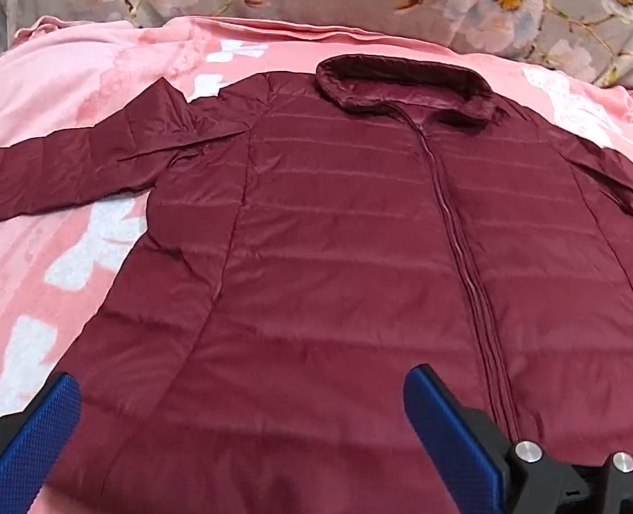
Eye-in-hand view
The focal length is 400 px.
Prompt: Could you estimate how far point (x=495, y=389) is from the camera? Reply in plain English.
Response: The camera is separated from point (x=495, y=389) by 202 mm.

Prompt: How much distance separates the camera from point (x=198, y=37)? Reply in plain English.
Response: Seen from the camera, point (x=198, y=37) lies at a depth of 596 mm.

Prompt: How much distance separates the camera from point (x=218, y=388)? Reply in plain English.
Response: The estimated depth of point (x=218, y=388) from the camera is 193 mm.

Prompt: What's the length of the vector from point (x=122, y=334) to point (x=495, y=389)? Reply in plain English.
Response: The Euclidean distance from point (x=122, y=334) to point (x=495, y=389) measures 223 mm.

Prompt: What's the distance to point (x=237, y=45) from the camera position? Reply in plain English.
Response: From the viewpoint of this photo, point (x=237, y=45) is 602 mm away.

Prompt: Depth of point (x=54, y=356) from the viewer? Reply in plain English.
Response: Judging by eye, point (x=54, y=356) is 210 mm from the camera.

